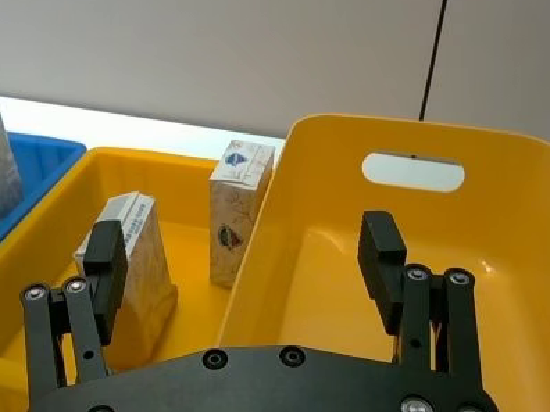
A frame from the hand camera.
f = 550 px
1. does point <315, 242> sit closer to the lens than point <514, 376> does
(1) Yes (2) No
2
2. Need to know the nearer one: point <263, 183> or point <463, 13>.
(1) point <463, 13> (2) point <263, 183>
2
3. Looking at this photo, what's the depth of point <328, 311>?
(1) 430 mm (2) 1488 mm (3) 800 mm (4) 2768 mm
1
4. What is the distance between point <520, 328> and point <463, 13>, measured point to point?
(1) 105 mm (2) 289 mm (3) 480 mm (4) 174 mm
2
